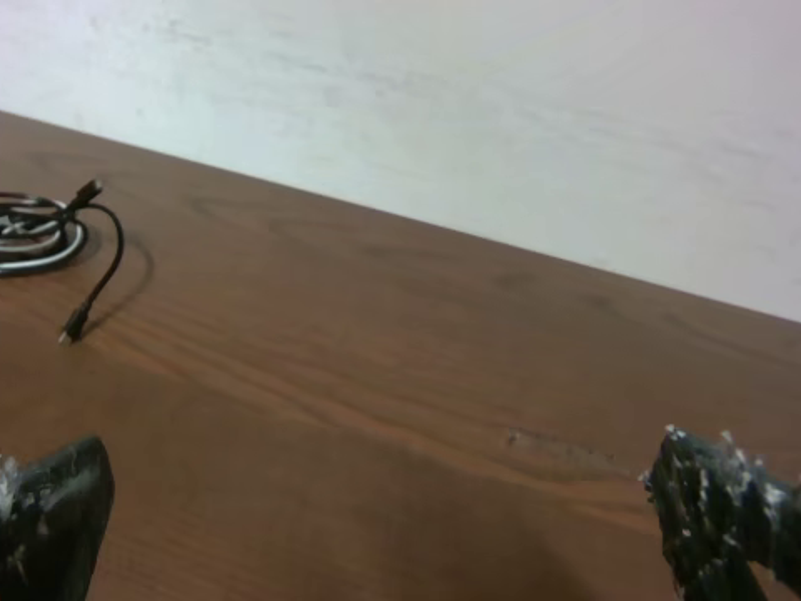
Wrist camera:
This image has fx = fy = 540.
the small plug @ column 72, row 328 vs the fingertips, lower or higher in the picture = higher
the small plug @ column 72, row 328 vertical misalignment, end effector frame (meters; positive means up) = -0.10
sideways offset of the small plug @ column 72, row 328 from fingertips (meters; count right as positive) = -0.20
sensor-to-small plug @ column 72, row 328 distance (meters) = 0.36
